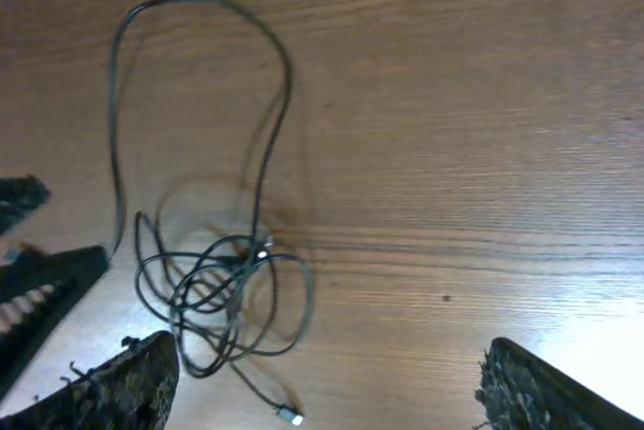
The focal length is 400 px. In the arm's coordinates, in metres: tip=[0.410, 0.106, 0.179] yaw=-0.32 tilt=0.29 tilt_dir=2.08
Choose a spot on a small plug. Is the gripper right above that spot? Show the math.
Small plug: at (285, 413)
Where the gripper would land: (395, 199)
Error right in the image ≈ -0.087 m
Error up in the image ≈ -0.192 m
Image right, in the arm's axes = (cos(yaw), sin(yaw)) = (cos(-0.32), sin(-0.32)) = (0.949, -0.315)
Image up, in the arm's axes = (-sin(yaw), cos(yaw)) = (0.315, 0.949)
Move = error right * image right + error up * image up = -0.087 * (0.949, -0.315) + (-0.192) * (0.315, 0.949) = (-0.143, -0.155) m
Goal = tip + move = (0.410, 0.106) + (-0.143, -0.155) = (0.267, -0.049) m
Length of the move = sqrt((-0.143)^2 + (-0.155)^2) = 0.211 m
Lined up (within 0.02 m)? 0.211 >= 0.02, so no
